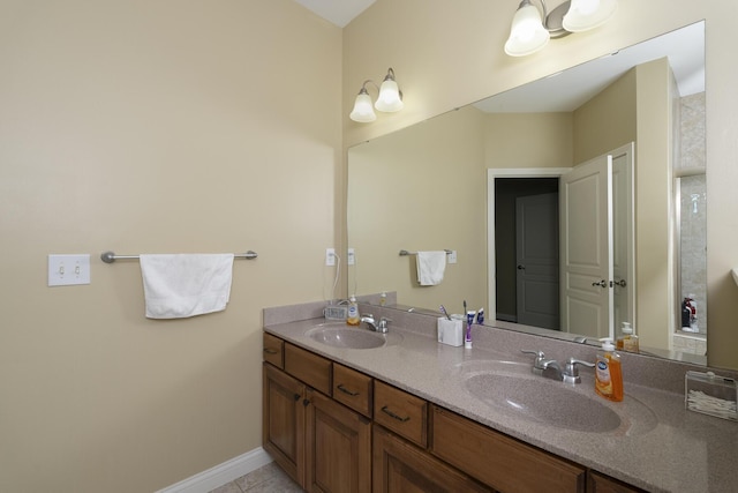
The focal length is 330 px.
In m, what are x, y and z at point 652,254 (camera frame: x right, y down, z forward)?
(0.91, 0.03, 1.07)

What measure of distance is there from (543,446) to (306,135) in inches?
74.6

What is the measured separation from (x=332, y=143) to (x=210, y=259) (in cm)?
107

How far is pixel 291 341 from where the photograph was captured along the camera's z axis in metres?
1.62

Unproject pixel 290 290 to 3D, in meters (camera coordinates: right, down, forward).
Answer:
(-0.47, 0.26, 1.97)

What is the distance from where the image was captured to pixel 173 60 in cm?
159

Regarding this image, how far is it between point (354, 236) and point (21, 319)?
1.55 meters

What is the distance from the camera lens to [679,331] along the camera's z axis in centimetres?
104

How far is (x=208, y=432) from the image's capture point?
5.50ft

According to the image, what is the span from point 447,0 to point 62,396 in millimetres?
2391

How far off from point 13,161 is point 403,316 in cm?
174

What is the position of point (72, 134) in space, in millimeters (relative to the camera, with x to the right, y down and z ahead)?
(-1184, -446, 1332)

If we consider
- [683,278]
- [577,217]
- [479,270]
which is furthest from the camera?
[479,270]

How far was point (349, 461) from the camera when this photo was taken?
1.26 metres

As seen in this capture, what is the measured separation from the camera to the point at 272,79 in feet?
6.30

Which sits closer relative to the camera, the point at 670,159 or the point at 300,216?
the point at 670,159

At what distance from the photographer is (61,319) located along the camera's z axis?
4.30 ft

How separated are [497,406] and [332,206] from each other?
60.0 inches

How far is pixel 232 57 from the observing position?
1.77m

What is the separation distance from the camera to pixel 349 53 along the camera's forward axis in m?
2.19

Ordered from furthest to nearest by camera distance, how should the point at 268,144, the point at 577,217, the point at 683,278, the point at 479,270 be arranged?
the point at 268,144 > the point at 479,270 > the point at 577,217 > the point at 683,278

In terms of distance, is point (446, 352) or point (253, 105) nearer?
point (446, 352)

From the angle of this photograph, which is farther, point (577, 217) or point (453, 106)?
point (453, 106)
